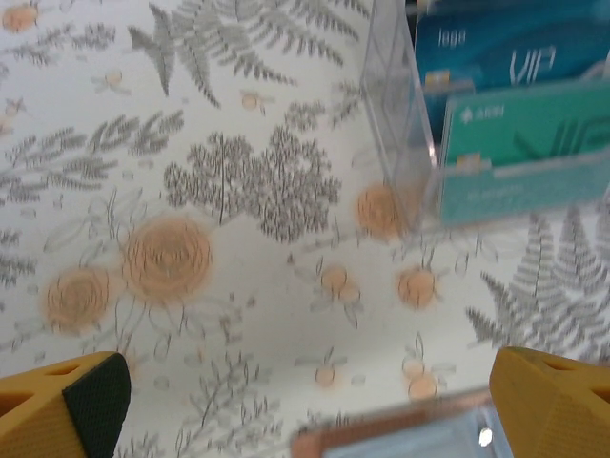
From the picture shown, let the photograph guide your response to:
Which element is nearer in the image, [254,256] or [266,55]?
[254,256]

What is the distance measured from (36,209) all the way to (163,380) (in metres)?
0.101

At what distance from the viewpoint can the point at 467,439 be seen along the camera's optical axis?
6.25 inches

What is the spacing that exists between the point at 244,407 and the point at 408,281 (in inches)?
3.63

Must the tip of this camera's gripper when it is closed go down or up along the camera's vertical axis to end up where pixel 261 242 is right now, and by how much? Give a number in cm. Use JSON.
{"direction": "up", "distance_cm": 2.8}

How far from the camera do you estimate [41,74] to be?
0.644 ft

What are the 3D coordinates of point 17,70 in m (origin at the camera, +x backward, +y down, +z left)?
(-0.196, -0.084, 0.150)

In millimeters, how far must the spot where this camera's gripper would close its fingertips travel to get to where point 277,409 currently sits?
78

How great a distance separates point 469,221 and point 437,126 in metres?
0.053

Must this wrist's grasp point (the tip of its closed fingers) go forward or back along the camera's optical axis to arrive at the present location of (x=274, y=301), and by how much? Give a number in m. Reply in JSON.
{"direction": "forward", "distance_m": 0.077}

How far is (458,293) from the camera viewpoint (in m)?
0.176

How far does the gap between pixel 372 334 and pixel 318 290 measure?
31 millimetres

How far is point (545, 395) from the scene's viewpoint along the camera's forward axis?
74mm

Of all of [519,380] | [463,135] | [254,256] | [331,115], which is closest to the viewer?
[519,380]

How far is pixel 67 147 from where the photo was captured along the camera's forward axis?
0.186 meters

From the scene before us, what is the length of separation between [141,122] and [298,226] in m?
0.098

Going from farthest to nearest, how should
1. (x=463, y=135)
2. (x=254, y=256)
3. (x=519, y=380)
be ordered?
(x=254, y=256) → (x=463, y=135) → (x=519, y=380)

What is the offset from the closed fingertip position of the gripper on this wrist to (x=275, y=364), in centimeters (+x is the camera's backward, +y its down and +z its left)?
(-7.0, 2.4, 1.3)

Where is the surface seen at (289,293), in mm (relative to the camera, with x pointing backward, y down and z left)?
(-172, 29, 5)

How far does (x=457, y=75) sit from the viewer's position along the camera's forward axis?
0.154 metres

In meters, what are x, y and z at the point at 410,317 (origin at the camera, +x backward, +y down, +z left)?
(-0.172, 0.040, -0.050)

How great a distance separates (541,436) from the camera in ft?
0.246

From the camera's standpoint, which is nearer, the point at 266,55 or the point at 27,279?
the point at 27,279

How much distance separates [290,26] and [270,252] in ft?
0.434

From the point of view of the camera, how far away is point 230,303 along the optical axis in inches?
6.68

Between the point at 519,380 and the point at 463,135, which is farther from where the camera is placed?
the point at 463,135

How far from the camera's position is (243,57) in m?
0.206
